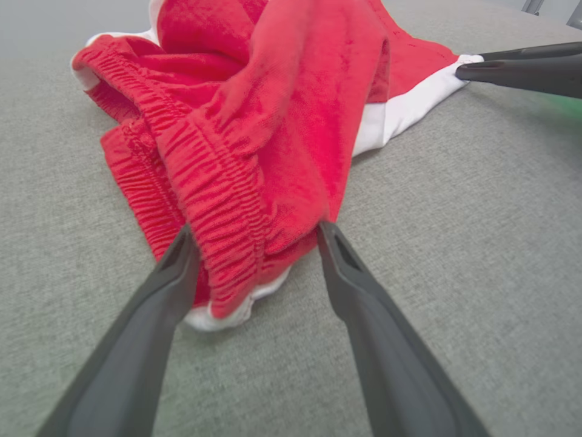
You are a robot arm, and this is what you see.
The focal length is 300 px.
- Would the spot at 537,52 be farther from the viewpoint than the spot at 577,407? (Y/N)
- Y
- Would the spot at 240,124 be farther from the viewpoint than the spot at 428,201? (Y/N)
- N
- Would the spot at 525,144 be farther from the viewpoint than the spot at 384,170? (Y/N)
- Y
- Find the distance between the spot at 558,186 and the camera.
- 17.8 centimetres
